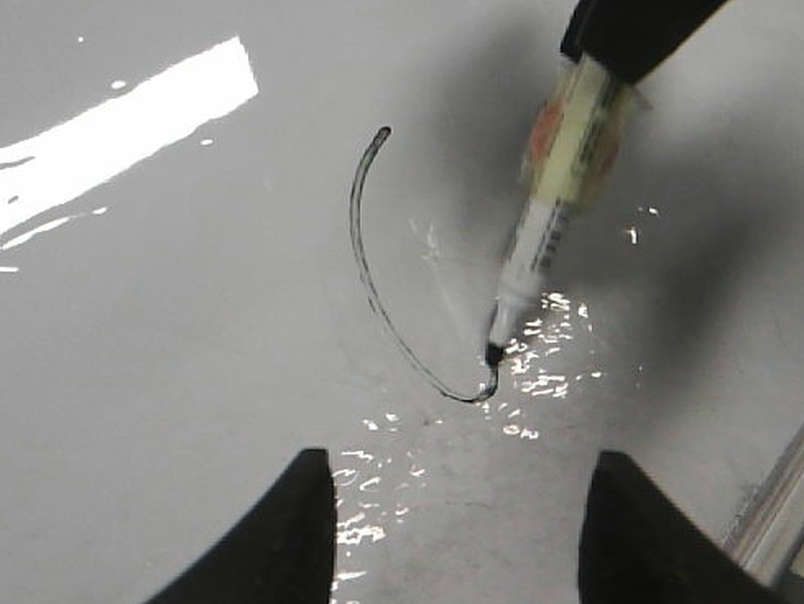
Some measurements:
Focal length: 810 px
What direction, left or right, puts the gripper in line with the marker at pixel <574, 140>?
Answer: right
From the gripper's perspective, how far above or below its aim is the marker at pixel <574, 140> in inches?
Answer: 1.0 inches up
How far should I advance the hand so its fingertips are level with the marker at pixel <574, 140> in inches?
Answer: around 5.4 inches
